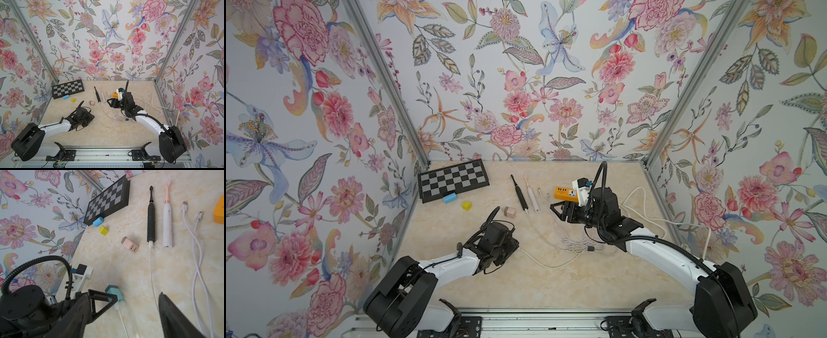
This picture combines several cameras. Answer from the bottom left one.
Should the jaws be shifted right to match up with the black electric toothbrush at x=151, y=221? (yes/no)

Yes

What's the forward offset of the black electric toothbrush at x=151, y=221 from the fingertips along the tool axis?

Roughly 26.5 cm

